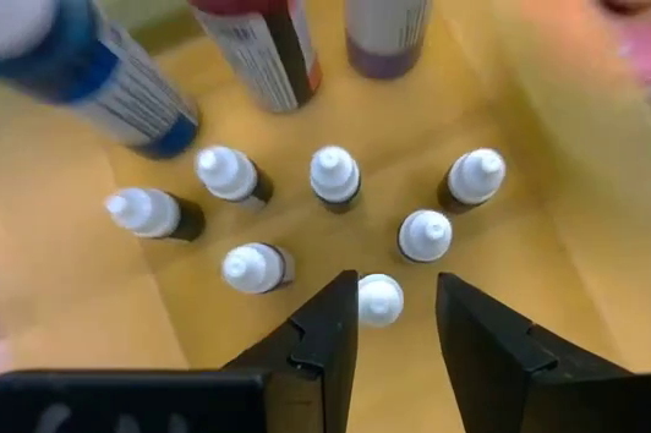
- The small bottle located at 159,215 doesn't move. Which direction in the frame, up or down, does the red bottle located at 257,28 have to travel to reach it?
- Down
- Does the small bottle located at 159,215 have to be shifted right or left in the frame to come in line with the gripper?
- Right
- As seen in the picture, which way should the gripper move horizontally to make room between itself and the red bottle located at 257,28?
- Right
